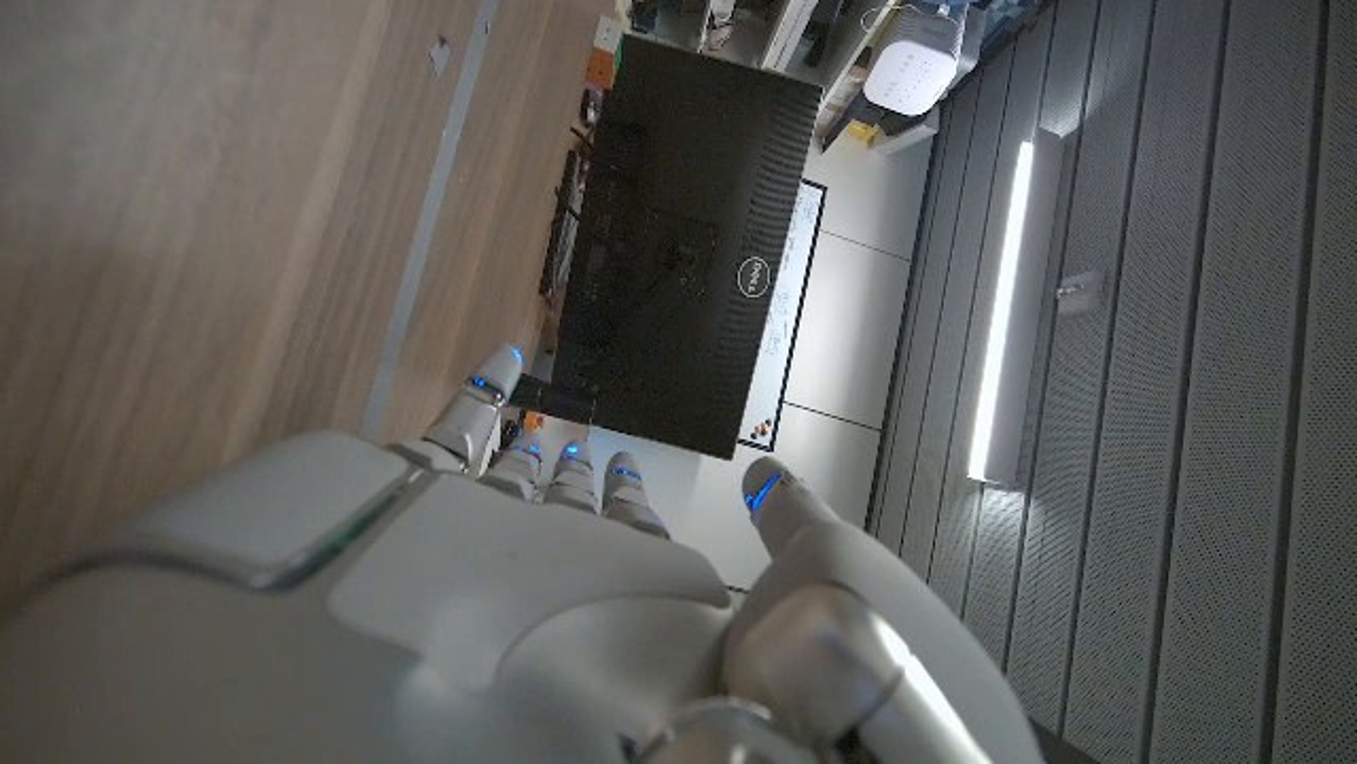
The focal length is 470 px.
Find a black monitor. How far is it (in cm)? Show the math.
Pixel: (690, 255)
Opposite edges: (582, 223), (779, 273)
Size in the image = sqrt((779 - 582)^2 + (273 - 223)^2) = 203 px
Actual size: about 35.0 cm
Distance from the camera = focal length * actual size / size in the image = 470 * 35.0 / 203 = 81.0 cm
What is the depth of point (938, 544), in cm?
185.7
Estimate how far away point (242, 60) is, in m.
0.12
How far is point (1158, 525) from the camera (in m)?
1.20
